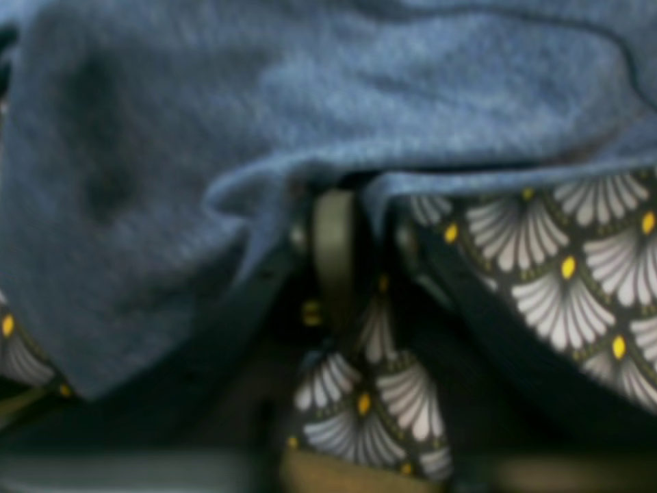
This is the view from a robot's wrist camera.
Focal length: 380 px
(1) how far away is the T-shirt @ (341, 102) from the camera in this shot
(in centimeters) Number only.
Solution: 10.5
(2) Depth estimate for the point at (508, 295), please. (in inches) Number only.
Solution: 4.3
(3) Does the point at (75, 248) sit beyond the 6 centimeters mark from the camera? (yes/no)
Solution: Yes.
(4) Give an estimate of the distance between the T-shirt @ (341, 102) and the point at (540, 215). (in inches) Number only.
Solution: 2.7
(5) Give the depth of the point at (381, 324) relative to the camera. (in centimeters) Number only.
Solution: 10.4
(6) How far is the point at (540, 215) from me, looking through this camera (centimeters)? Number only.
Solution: 10.7
